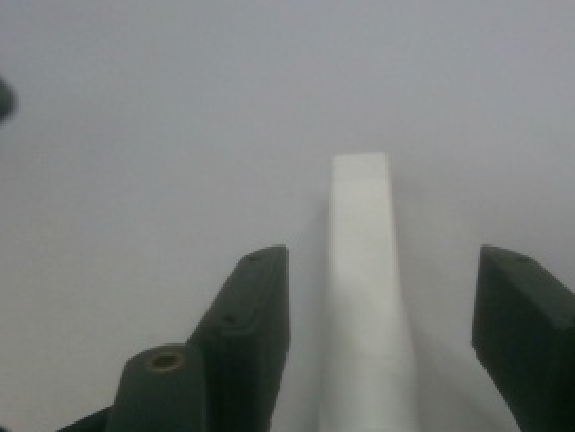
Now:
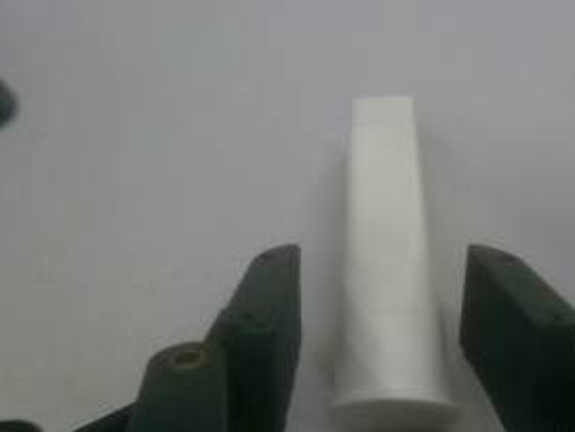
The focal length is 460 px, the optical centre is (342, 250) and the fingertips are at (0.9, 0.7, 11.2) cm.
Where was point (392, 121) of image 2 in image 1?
[368, 177]
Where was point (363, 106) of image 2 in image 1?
[342, 162]
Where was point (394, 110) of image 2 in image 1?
[371, 166]
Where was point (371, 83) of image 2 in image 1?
[351, 146]
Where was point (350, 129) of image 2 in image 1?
[330, 186]
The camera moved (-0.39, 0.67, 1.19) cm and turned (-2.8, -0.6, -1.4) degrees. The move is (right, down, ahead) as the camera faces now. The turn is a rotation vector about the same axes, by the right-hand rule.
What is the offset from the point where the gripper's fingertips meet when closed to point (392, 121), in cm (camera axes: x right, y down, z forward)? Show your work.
Match in image 1: (368, 177)
Lens distortion: small
With the camera's turn undone = (368, 177) rotated by (2.8, 0.6, 1.4) degrees = (375, 154)
Parallax in y = 154 − 121 = 33 px
Pixels from centre = 154 − 250 = -96 px
Depth = (focal length × move down − pixels from centre × move ahead) / parallax = (460 × 0.67 − (-96) × 1.19) / 33 = (308.2 − (-114.24)) / 33 = 422.44 / 33 = 12.8 cm
Right of the camera = (x − centre x) × depth / focal length = (392 − 342) × 12.8 / 460 = 1.4 cm
Down from the camera = (y − centre y) × depth / focal length = (121 − 250) × 12.8 / 460 = -3.6 cm
Offset = (right, down, depth) − fingertips = (1.4, -3.6, 12.8) − (0.9, 0.7, 11.2) = (0.5, -4.3, 1.6) cm
Would closing now pinch that exact spot? no
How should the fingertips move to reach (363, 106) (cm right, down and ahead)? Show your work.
Match in image 1: (342, 162)
Lens distortion: small
With the camera's turn undone = (342, 162) rotated by (2.8, 0.6, 1.4) degrees = (349, 139)
Parallax in y = 139 − 106 = 33 px
Pixels from centre = 139 − 250 = -111 px
Depth = (focal length × move down − pixels from centre × move ahead) / parallax = (460 × 0.67 − (-111) × 1.19) / 33 = (308.2 − (-132.09)) / 33 = 440.29 / 33 = 13.3 cm
Right of the camera = (x − centre x) × depth / focal length = (363 − 342) × 13.3 / 460 = 0.6 cm
Down from the camera = (y − centre y) × depth / focal length = (106 − 250) × 13.3 / 460 = -4.2 cm
Offset = (right, down, depth) − fingertips = (0.6, -4.2, 13.3) − (0.9, 0.7, 11.2) = (-0.3, -4.9, 2.1) cm
Would closing now pinch that exact spot? no
